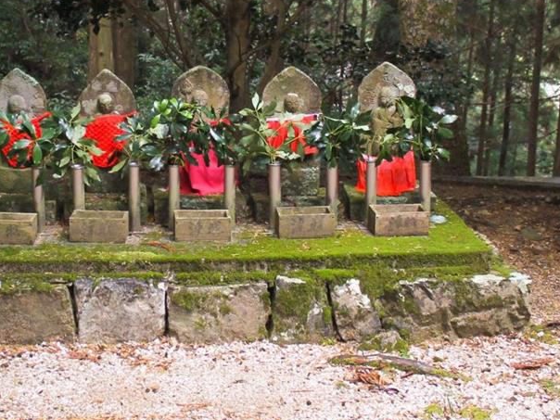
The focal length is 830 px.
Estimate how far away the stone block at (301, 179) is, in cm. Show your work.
Edges: (301, 163), (301, 203)
Real span ~ 23.6 cm
Span in pixels = 203 - 163 = 40 px
Depth = focal length * real span / span in pixels = 830 * 23.6 / 40 = 489.7 cm
